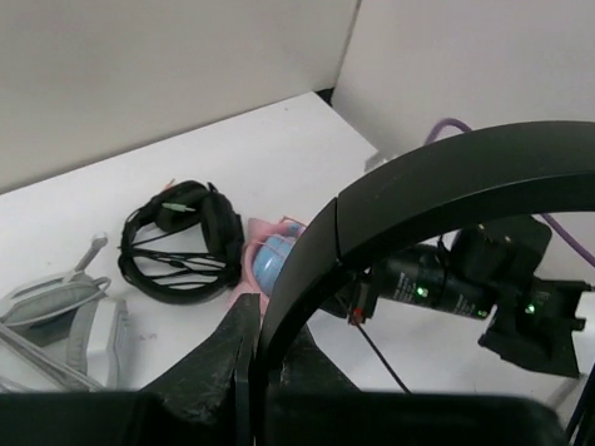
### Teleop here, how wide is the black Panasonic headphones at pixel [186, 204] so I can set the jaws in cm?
17.7 cm

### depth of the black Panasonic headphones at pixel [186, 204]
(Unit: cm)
67.8 cm

